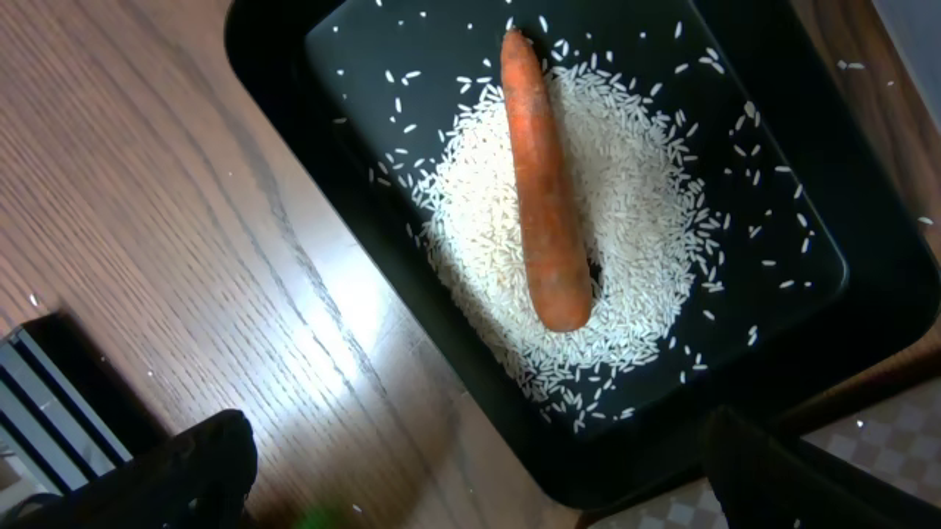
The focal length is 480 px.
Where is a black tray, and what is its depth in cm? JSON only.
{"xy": [802, 134], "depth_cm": 20.3}
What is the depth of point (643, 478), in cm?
22.1
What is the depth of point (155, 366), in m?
0.271
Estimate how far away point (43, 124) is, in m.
0.247
